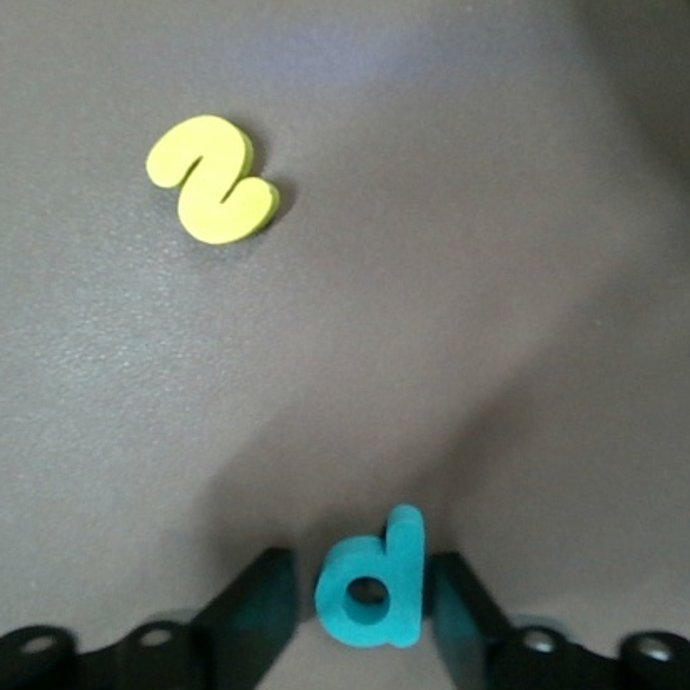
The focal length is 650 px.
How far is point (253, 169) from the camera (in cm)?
13.5
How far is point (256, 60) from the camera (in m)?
0.131
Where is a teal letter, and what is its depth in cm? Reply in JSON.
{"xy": [363, 560], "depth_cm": 14.3}
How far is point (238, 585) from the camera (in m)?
0.136
